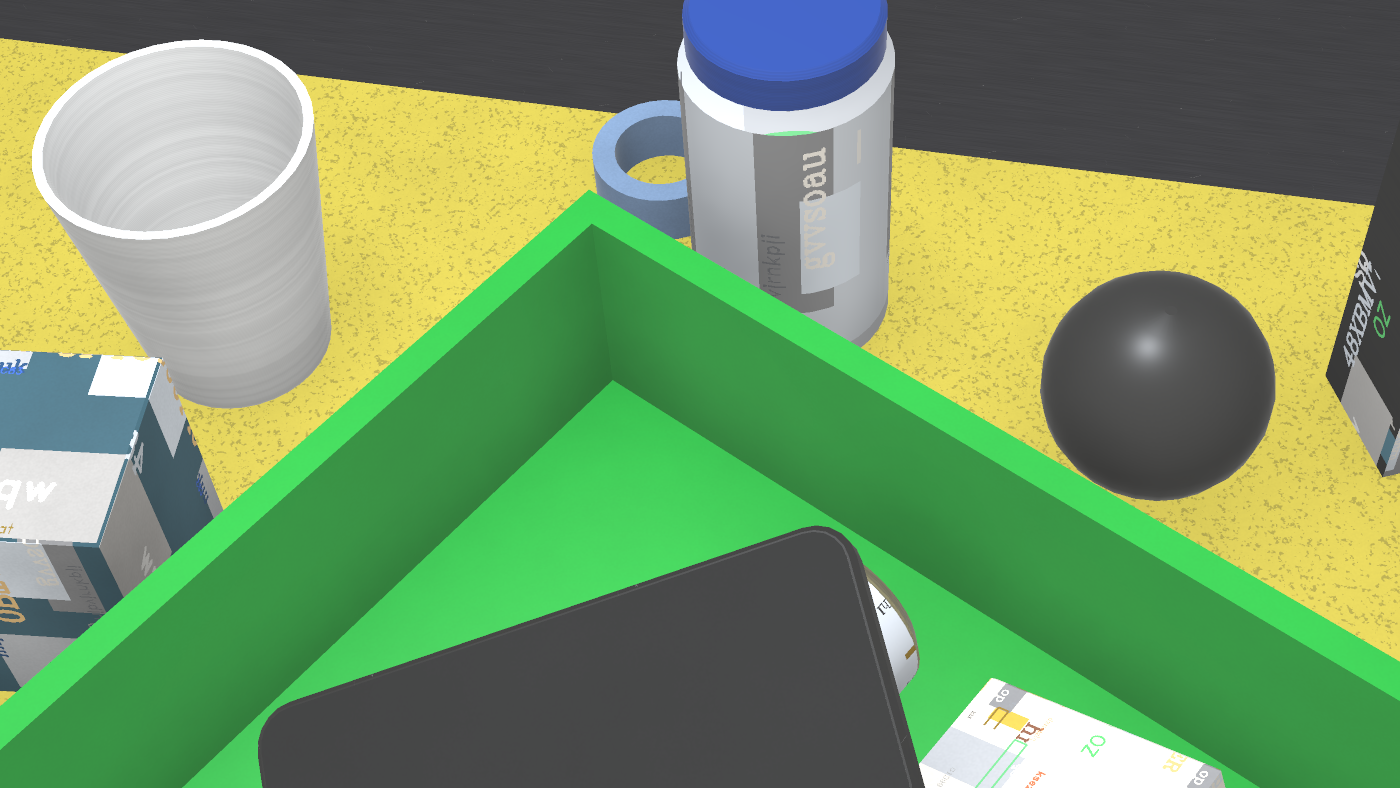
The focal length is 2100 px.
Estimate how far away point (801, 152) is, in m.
0.580
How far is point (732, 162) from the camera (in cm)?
58.9
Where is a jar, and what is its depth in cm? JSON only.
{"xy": [792, 150], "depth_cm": 57.9}
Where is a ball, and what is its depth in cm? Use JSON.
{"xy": [1158, 385], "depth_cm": 57.7}
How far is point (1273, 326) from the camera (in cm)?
66.4
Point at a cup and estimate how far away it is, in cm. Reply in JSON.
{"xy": [188, 169], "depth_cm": 66.3}
